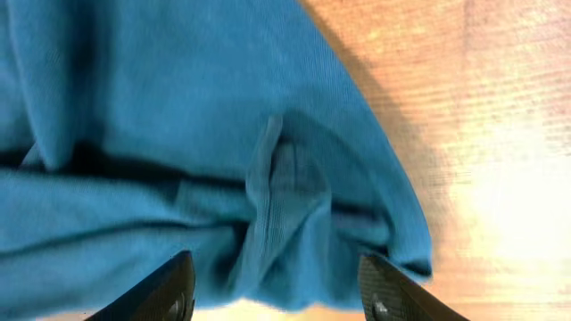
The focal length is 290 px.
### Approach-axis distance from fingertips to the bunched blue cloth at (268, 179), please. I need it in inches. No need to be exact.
3 in

